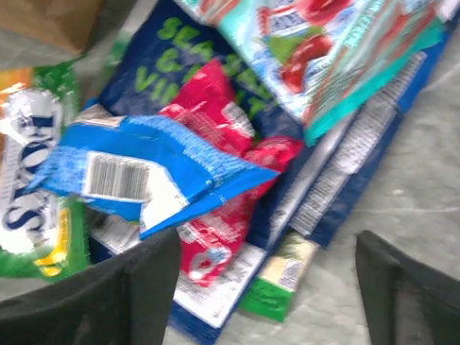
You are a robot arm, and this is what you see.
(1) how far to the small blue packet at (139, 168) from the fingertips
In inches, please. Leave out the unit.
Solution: 3.3
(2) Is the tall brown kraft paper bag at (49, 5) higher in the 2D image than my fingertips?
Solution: yes
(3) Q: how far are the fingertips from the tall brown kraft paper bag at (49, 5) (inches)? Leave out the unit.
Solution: 7.4
